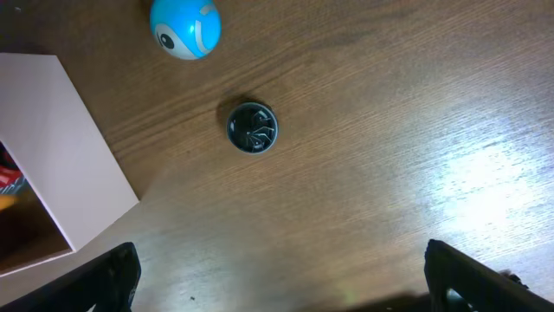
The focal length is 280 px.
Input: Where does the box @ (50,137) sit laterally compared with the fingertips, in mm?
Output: Left by 211 mm.
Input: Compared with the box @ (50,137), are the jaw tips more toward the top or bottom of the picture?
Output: Bottom.
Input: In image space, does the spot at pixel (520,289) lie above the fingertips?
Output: No.
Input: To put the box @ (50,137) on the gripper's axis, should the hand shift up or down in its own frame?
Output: Down.
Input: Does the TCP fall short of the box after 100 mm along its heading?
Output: Yes.
